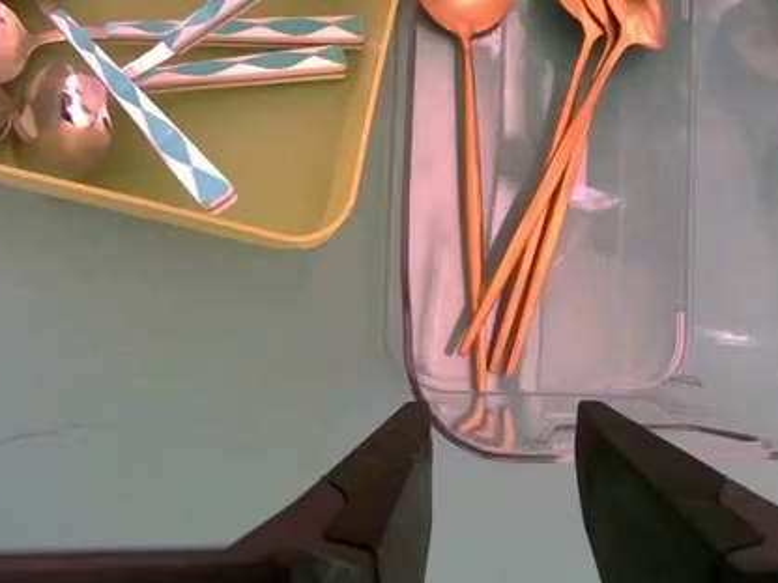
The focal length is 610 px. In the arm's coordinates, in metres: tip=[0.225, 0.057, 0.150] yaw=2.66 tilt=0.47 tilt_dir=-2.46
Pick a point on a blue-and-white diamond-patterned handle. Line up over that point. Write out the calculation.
Blue-and-white diamond-patterned handle: pixel (212, 189)
Going straight down, the gripper lands at: (395, 404)
Error right in the image ≈ -0.066 m
Error up in the image ≈ 0.070 m
Image right, in the arm's axes = (cos(yaw), sin(yaw)) = (cos(2.66), sin(2.66)) = (-0.886, 0.463)
Image up, in the arm's axes = (-sin(yaw), cos(yaw)) = (-0.463, -0.886)
Move = error right × image right + error up × image up = -0.066 × (-0.886, 0.463) + 0.070 × (-0.463, -0.886) = (0.026, -0.093) m
Target = tip + move = (0.225, 0.057) + (0.026, -0.093) = (0.251, -0.036) m
Distance to move = √(0.026² + (-0.093)²) = 0.097 m
Lined up before the move (within 0.02 m)? 0.097 ≥ 0.02, so no
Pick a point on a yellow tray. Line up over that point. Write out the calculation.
Yellow tray: pixel (283, 133)
Going straight down, the gripper lands at: (395, 404)
Error right in the image ≈ -0.048 m
Error up in the image ≈ 0.111 m
Image right, in the arm's axes = (cos(yaw), sin(yaw)) = (cos(2.66), sin(2.66)) = (-0.886, 0.463)
Image up, in the arm's axes = (-sin(yaw), cos(yaw)) = (-0.463, -0.886)
Move = error right × image right + error up × image up = -0.048 × (-0.886, 0.463) + 0.111 × (-0.463, -0.886) = (-0.009, -0.121) m
Target = tip + move = (0.225, 0.057) + (-0.009, -0.121) = (0.216, -0.064) m
Distance to move = √((-0.009)² + (-0.121)²) = 0.121 m
Lined up before the move (within 0.02 m)? 0.121 ≥ 0.02, so no
